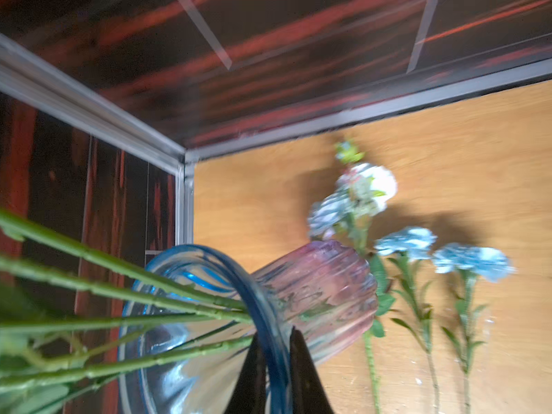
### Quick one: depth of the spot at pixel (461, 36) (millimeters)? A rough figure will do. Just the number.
269

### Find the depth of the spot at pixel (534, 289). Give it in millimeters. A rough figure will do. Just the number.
284

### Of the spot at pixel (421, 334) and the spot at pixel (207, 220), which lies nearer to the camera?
spot at pixel (421, 334)

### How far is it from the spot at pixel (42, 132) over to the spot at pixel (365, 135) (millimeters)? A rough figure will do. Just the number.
462

